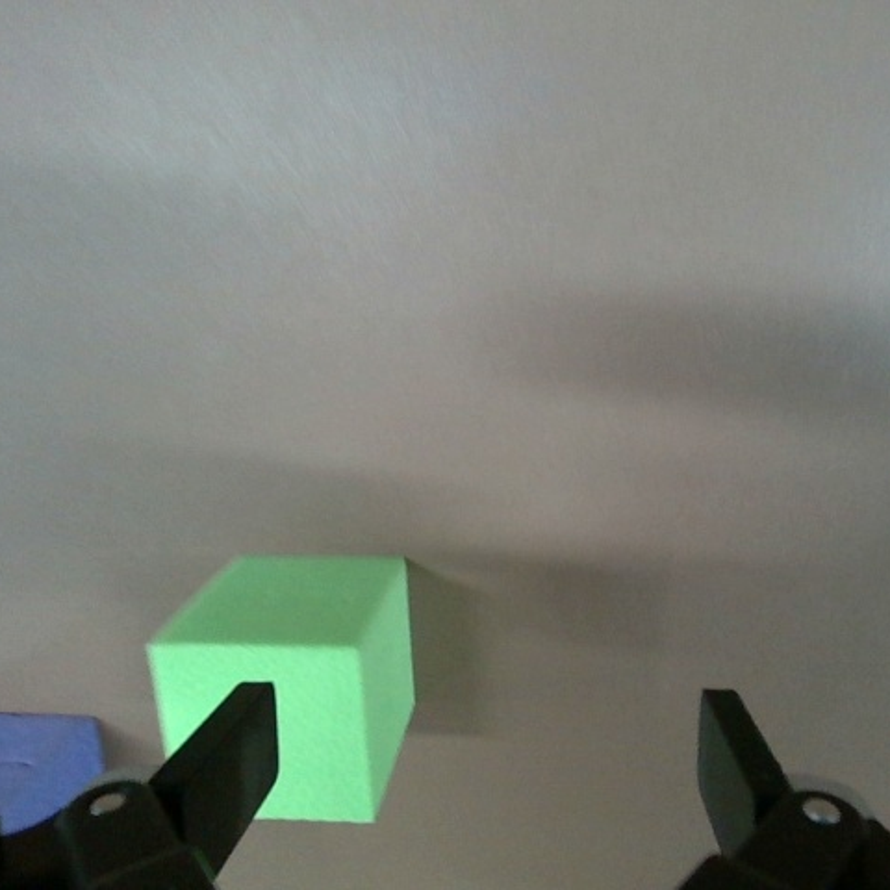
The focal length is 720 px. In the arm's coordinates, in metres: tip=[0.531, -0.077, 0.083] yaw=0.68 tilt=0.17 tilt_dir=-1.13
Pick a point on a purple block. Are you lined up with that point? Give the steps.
Purple block: at (15, 764)
Going straight down, the gripper lands at: (515, 564)
Gap right in the image ≈ -0.179 m
Gap up in the image ≈ -0.067 m
Image right, in the arm's axes = (cos(yaw), sin(yaw)) = (cos(0.68), sin(0.68)) = (0.778, 0.629)
Image up, in the arm's axes = (-sin(yaw), cos(yaw)) = (-0.629, 0.778)
Move = gap right · image right + gap up · image up = -0.179 · (0.778, 0.629) + (-0.067) · (-0.629, 0.778) = (-0.097, -0.165) m
Goal = tip + move = (0.531, -0.077) + (-0.097, -0.165) = (0.434, -0.242) m
Distance to move = √((-0.097)² + (-0.165)²) = 0.191 m
Lined up (within 0.02 m)? 0.191 ≥ 0.02, so no
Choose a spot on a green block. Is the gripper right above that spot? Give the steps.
Green block: at (316, 629)
Going straight down, the gripper lands at: (515, 564)
Gap right in the image ≈ -0.054 m
Gap up in the image ≈ 0.001 m
Image right, in the arm's axes = (cos(yaw), sin(yaw)) = (cos(0.68), sin(0.68)) = (0.778, 0.629)
Image up, in the arm's axes = (-sin(yaw), cos(yaw)) = (-0.629, 0.778)
Move = gap right · image right + gap up · image up = -0.054 · (0.778, 0.629) + 0.001 · (-0.629, 0.778) = (-0.043, -0.033) m
Goal = tip + move = (0.531, -0.077) + (-0.043, -0.033) = (0.488, -0.110) m
Distance to move = √((-0.043)² + (-0.033)²) = 0.054 m
Lined up (within 0.02 m)? 0.054 ≥ 0.02, so no
